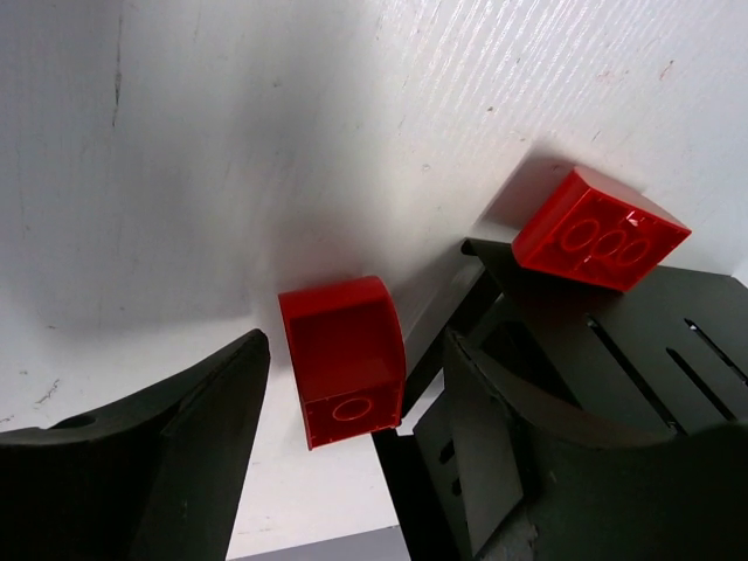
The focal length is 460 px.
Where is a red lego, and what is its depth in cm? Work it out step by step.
Location: (346, 350)
Edges: (294, 371), (403, 350)
Size in pixels = √((403 - 294)² + (371 - 350)²) = 111 px
Actual size ≈ 3.3 cm
Depth = focal length × actual size / size in pixels = 460 × 3.3 / 111 = 13.7 cm
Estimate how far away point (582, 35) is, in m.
0.12
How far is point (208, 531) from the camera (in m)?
0.10
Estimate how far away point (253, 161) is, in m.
0.12
